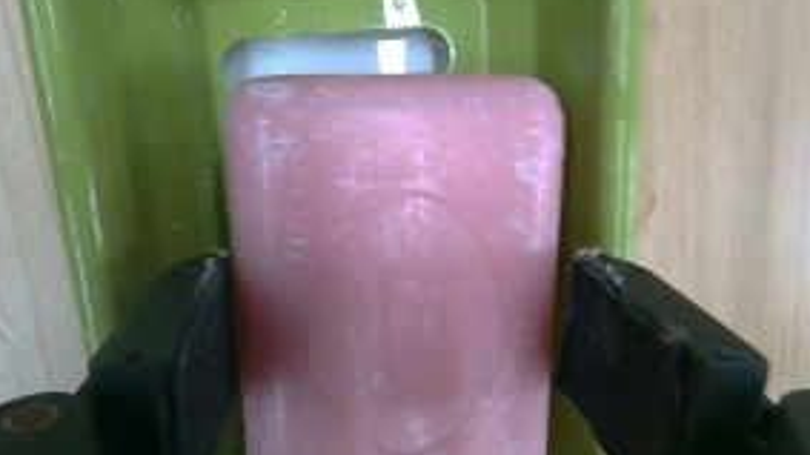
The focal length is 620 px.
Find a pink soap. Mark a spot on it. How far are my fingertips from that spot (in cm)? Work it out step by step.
Where the fingertips would meet: at (414, 316), depth: about 11.2 cm
Pink soap: at (393, 170), depth: about 7.9 cm
Ahead = object depth - fingertip depth = 7.9 - 11.2 = -3.3 cm
Right of the fingertips: about -0.5 cm
Down from the fingertips: about -2.1 cm
Total distance = sqrt(ahead^2 + right^2 + down^2) = sqrt((-3.3)^2 + (-0.5)^2 + (-2.1)^2) = 3.9 cm
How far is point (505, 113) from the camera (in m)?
0.081
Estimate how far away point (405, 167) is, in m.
0.080
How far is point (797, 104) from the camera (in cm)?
14.9
